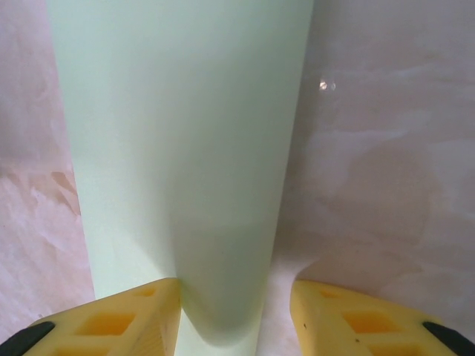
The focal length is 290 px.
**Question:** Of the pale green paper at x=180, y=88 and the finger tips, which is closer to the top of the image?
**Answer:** the pale green paper at x=180, y=88

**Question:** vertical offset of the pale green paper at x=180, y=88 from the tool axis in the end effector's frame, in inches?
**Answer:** 2.4 in up

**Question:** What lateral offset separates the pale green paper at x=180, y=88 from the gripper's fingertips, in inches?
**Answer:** 0.6 in to the left

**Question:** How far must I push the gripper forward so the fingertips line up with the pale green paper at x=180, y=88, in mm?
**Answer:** 11 mm

